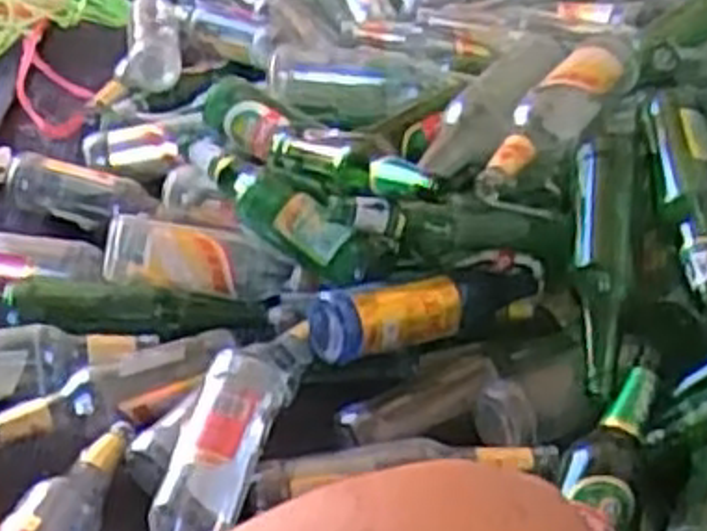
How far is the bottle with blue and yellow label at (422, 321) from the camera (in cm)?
110.7
